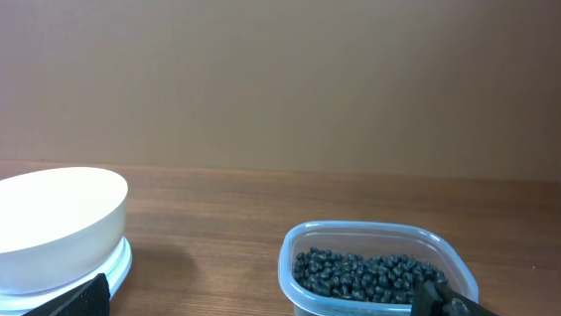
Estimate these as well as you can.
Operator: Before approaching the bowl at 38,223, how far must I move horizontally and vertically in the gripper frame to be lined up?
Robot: left by 10.6 in / down by 5.2 in
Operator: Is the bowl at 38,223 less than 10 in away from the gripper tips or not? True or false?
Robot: false
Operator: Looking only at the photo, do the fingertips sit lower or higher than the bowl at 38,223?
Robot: lower
